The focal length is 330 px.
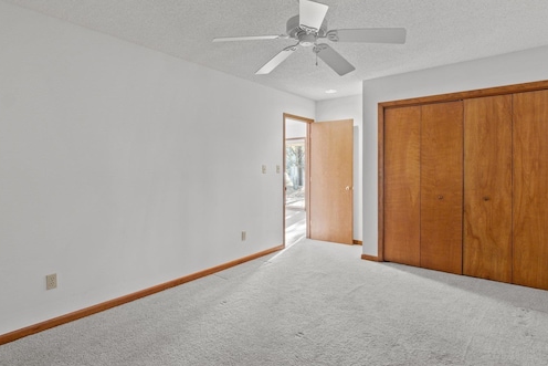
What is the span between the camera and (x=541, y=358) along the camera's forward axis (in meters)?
2.16

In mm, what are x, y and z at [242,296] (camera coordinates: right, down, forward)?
(-304, 1101, 3269)

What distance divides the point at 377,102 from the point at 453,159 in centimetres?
121

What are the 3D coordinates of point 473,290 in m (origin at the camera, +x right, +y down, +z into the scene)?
(2.02, 1.08, 3.39)

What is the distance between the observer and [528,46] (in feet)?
10.7

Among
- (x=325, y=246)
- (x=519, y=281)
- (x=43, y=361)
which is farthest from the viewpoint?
(x=325, y=246)

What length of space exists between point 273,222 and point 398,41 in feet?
10.9

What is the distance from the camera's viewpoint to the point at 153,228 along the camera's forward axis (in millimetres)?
3405

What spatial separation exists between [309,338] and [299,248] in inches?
109

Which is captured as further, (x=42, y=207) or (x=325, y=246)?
(x=325, y=246)

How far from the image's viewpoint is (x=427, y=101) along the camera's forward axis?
401 centimetres

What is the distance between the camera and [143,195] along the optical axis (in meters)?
3.32

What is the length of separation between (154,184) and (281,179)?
2161mm

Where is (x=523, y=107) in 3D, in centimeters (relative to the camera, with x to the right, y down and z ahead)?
(259, -78, 341)

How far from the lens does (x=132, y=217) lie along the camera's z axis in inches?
127

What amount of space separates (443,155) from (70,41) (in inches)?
157

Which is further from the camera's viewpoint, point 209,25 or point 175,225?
point 175,225

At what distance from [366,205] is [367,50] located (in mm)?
2090

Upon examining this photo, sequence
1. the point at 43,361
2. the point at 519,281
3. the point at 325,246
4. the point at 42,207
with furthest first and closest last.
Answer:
the point at 325,246, the point at 519,281, the point at 42,207, the point at 43,361

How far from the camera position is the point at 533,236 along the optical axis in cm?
341

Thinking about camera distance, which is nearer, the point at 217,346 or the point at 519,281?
the point at 217,346

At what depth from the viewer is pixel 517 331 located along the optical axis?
253cm

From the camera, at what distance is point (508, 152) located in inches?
139
